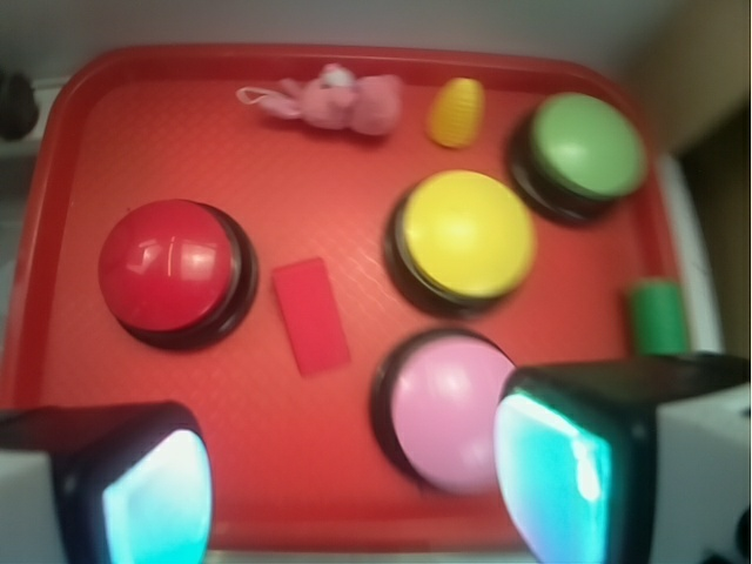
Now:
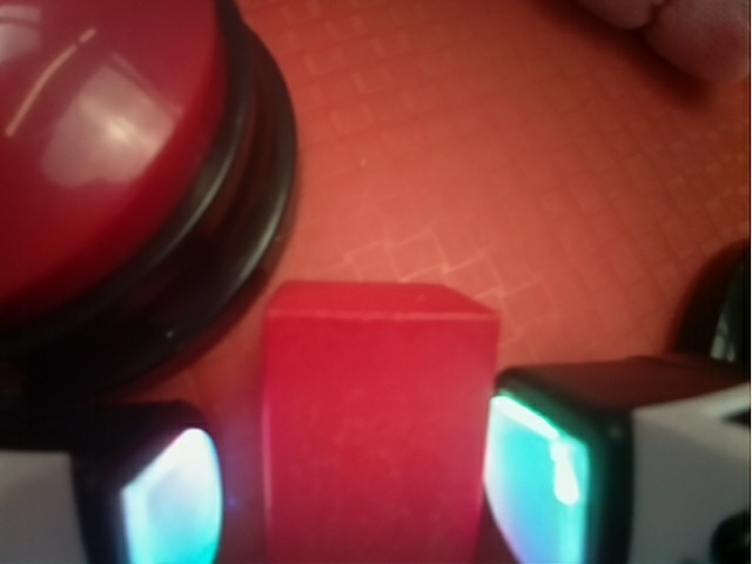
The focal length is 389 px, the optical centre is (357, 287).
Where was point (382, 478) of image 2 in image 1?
[306, 319]
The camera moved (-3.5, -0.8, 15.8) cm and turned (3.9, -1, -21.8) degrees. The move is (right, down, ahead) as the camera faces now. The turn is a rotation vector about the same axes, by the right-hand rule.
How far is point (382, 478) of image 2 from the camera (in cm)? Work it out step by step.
In image 1: (306, 319)
Lens distortion: small
Corrected for the turn = (306, 319) rotated by (-3.9, 1, 21.8) degrees = (299, 325)
Shift in y = 325 - 478 = -153 px
Pixels from centre = 325 - 287 = 38 px
Depth = (focal length * move down - pixels from centre * move ahead) / shift = (389 * (-0.8) - 38 * 15.8) / (-153) = (-311.2 - 600.4) / (-153) = -911.6 / (-153) = 6.0 cm
